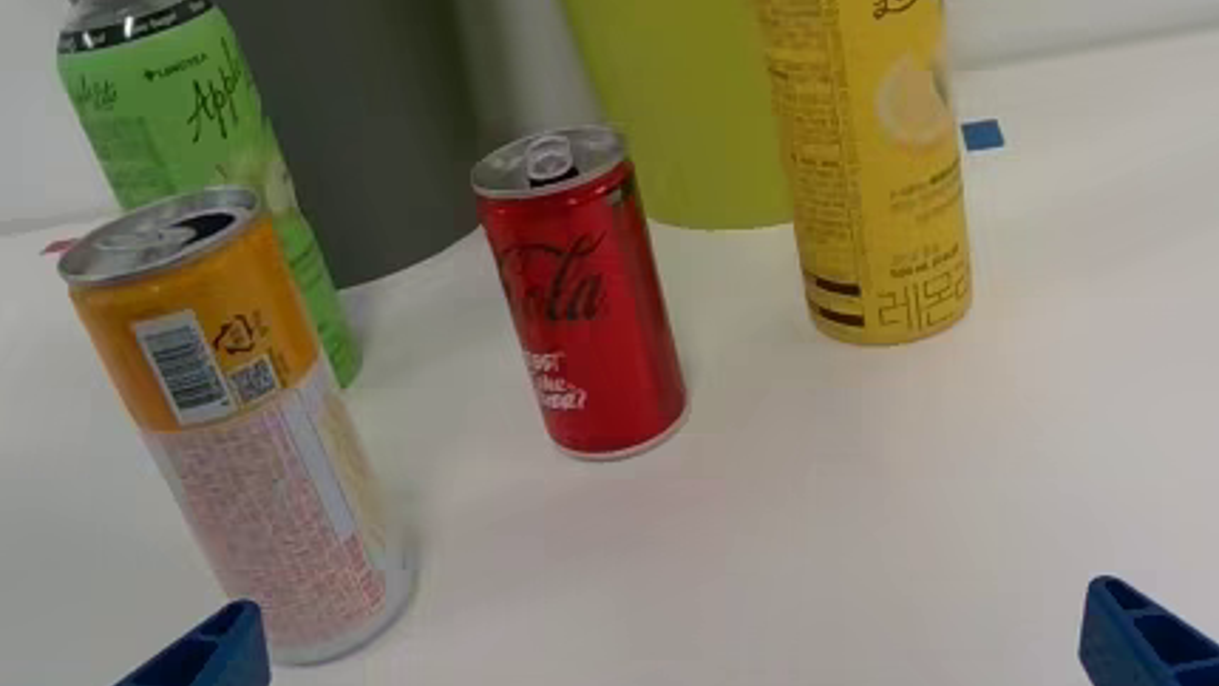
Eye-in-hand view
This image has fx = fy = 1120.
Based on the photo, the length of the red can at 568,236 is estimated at 114mm.
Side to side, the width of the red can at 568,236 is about 50mm.
